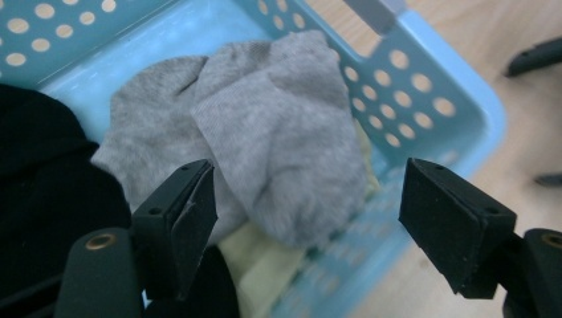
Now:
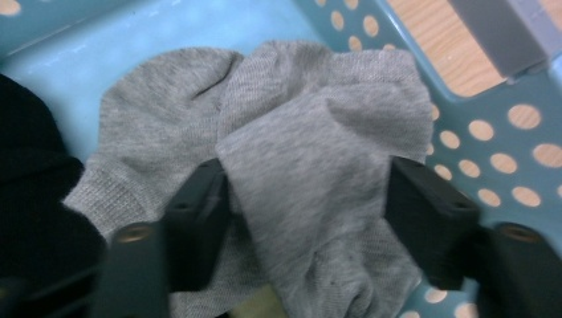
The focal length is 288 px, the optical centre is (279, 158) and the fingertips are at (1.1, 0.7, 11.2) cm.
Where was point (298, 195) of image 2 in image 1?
[249, 135]
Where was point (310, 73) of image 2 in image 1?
[264, 63]
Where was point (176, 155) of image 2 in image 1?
[167, 131]
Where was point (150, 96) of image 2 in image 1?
[146, 95]
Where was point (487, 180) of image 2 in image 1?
[400, 117]
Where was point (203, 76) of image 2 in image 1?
[183, 76]
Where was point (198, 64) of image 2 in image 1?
[179, 69]
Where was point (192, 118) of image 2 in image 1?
[177, 105]
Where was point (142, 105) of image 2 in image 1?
[140, 101]
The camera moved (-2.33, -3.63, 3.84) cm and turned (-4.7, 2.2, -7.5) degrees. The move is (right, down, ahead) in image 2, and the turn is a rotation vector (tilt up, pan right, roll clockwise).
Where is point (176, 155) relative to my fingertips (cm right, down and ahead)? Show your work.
Same point in image 1: (167, 131)
Lens distortion: small
With the camera's turn undone = (167, 131) rotated by (4.7, -2.2, 7.5) degrees = (159, 91)
Shift in y = 91 − 155 = -64 px
Pixels from centre = 91 − 158 = -67 px
Depth = (focal length × move down − pixels from centre × move ahead) / shift = (288 × (-3.63) − (-67) × 3.84) / (-64) = (-1045.44 − (-257.28)) / (-64) = -788.16 / (-64) = 12.3 cm
Right of the camera = (x − centre x) × depth / focal length = (176 − 279) × 12.3 / 288 = -4.4 cm
Down from the camera = (y − centre y) × depth / focal length = (155 − 158) × 12.3 / 288 = -0.1 cm
From the fingertips = (right, down, depth) − fingertips = (-4.4, -0.1, 12.3) − (1.1, 0.7, 11.2) = (-5.5, -0.8, 1.1) cm
Between the fingers? no
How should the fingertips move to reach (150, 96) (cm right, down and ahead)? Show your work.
Same point in image 1: (146, 95)
Lens distortion: small
With the camera's turn undone = (146, 95) rotated by (4.7, -2.2, 7.5) degrees = (140, 50)
Shift in y = 50 − 96 = -46 px
Pixels from centre = 50 − 158 = -108 px
Depth = (focal length × move down − pixels from centre × move ahead) / shift = (288 × (-3.63) − (-108) × 3.84) / (-46) = (-1045.44 − (-414.72)) / (-46) = -630.72 / (-46) = 13.7 cm
Right of the camera = (x − centre x) × depth / focal length = (150 − 279) × 13.7 / 288 = -6.1 cm
Down from the camera = (y − centre y) × depth / focal length = (96 − 158) × 13.7 / 288 = -2.9 cm
From the fingertips = (right, down, depth) − fingertips = (-6.1, -2.9, 13.7) − (1.1, 0.7, 11.2) = (-7.2, -3.6, 2.5) cm
Between the fingers? no
